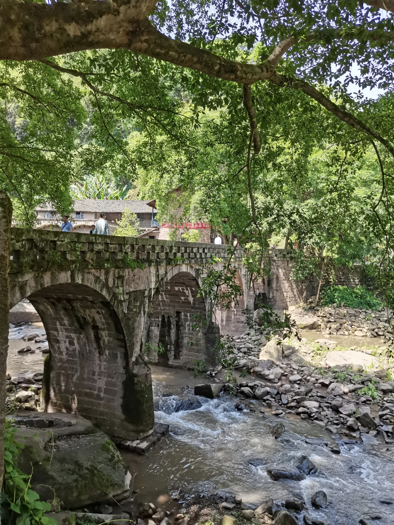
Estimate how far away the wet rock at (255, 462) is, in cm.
915.6
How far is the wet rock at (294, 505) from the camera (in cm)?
745.7
